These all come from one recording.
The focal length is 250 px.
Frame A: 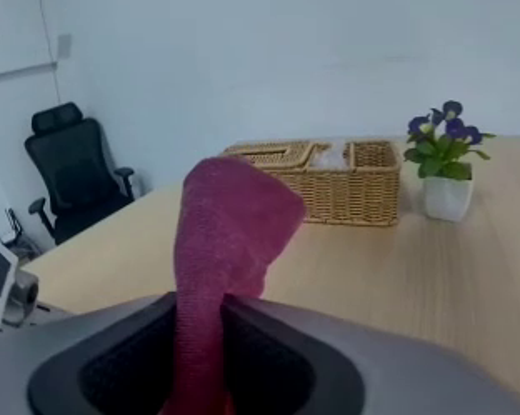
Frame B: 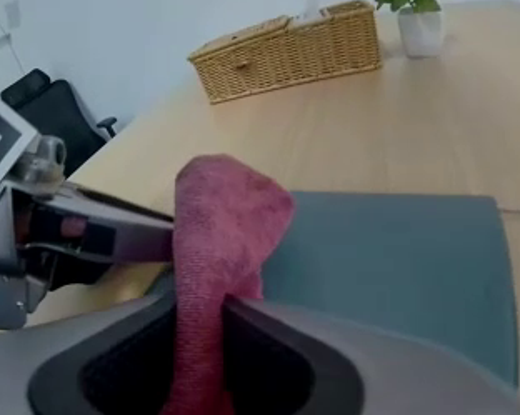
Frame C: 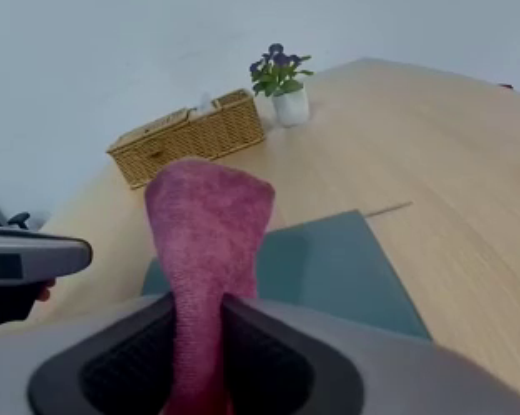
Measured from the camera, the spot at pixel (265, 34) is 793 millimeters away.
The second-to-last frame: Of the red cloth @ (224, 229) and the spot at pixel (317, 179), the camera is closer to the red cloth @ (224, 229).
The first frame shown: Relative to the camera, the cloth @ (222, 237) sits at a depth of 115 millimeters.
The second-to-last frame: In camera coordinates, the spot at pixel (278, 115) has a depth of 330 millimeters.
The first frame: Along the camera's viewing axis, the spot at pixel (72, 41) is 1222 millimeters out.
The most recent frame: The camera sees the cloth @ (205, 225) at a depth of 112 millimeters.
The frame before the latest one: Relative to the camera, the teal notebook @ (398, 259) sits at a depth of 147 millimeters.
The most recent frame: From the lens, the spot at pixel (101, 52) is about 743 millimeters away.
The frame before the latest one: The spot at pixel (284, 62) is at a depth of 363 millimeters.
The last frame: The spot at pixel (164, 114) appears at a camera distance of 926 millimeters.
